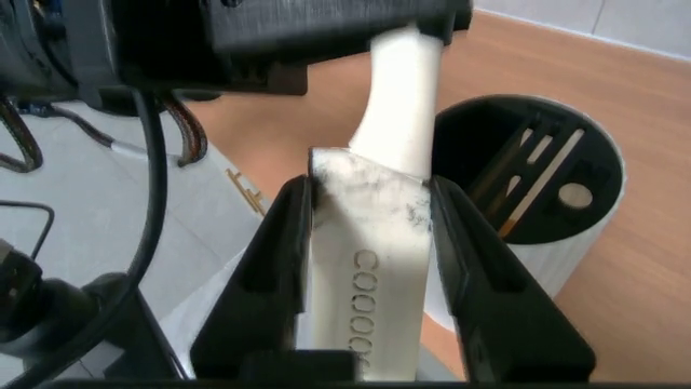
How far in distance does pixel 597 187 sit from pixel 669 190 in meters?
0.30

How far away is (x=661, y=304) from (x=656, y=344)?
0.145 feet

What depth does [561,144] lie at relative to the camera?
265 millimetres

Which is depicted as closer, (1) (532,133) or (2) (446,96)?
(1) (532,133)

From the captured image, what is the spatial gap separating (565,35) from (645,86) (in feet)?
0.60

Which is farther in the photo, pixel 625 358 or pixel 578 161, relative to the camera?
pixel 625 358

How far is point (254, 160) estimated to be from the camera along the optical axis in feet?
2.10

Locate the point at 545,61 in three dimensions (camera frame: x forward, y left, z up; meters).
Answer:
(0.639, -0.361, 0.237)

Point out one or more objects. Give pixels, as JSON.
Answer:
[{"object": "blade", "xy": [373, 259]}]

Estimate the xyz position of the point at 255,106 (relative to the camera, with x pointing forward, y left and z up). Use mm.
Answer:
(750, 188, 182)

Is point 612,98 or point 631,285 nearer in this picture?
point 631,285

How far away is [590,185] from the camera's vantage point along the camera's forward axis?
0.24 m

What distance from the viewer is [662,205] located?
428 mm

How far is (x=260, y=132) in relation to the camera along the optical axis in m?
0.69

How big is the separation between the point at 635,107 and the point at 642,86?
5.1cm

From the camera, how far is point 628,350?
13.63 inches

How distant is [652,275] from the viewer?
38.3 cm

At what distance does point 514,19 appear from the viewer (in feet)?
2.41
